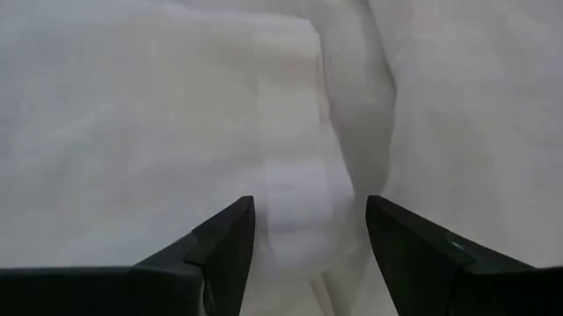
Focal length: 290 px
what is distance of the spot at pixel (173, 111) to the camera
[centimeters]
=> Approx. 12.9 centimeters.
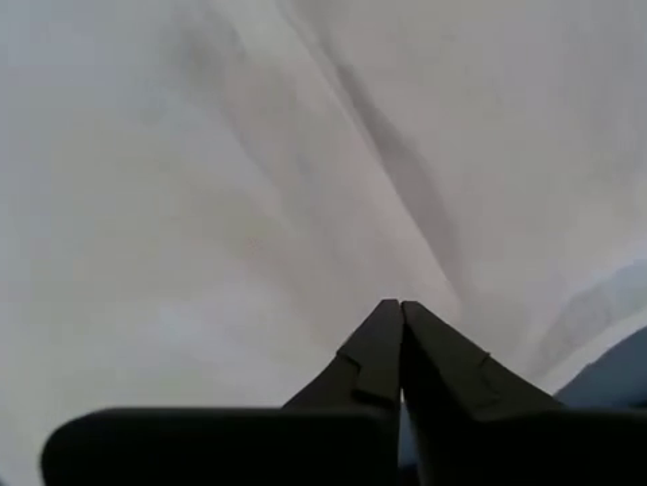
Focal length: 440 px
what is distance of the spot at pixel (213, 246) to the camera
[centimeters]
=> Approx. 16.5 centimeters.
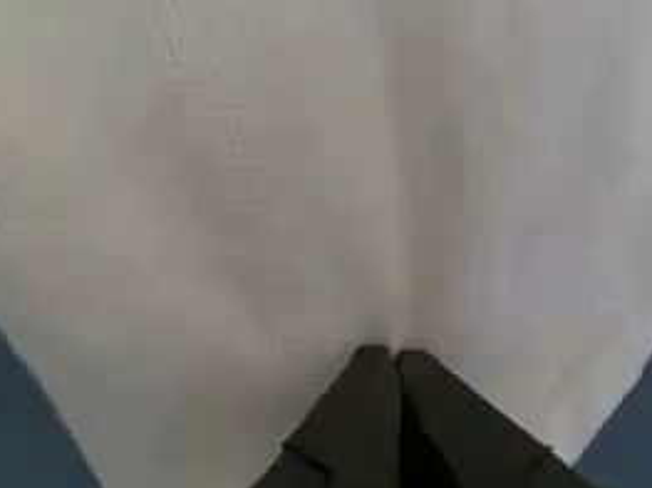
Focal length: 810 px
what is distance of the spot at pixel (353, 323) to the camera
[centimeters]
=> Approx. 11.4 centimeters.
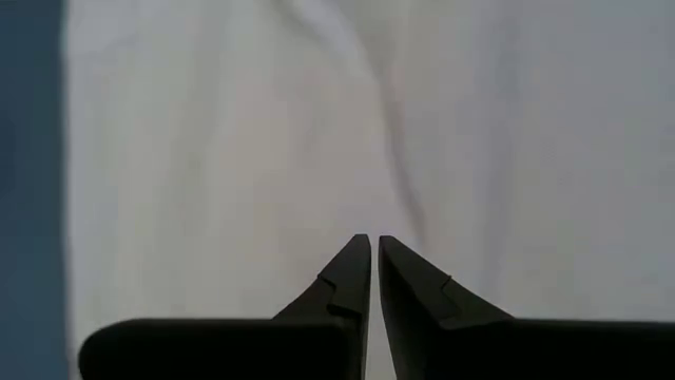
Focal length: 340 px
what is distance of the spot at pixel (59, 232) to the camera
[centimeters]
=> Approx. 20.7 centimeters.
